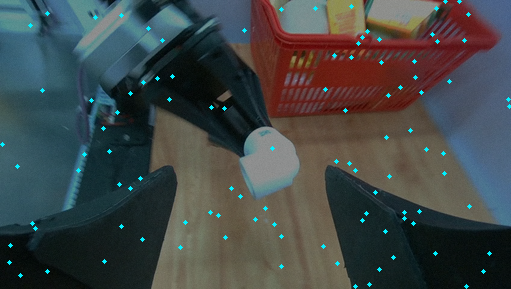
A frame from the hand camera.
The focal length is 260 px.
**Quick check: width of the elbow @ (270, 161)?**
Approximately 46 mm

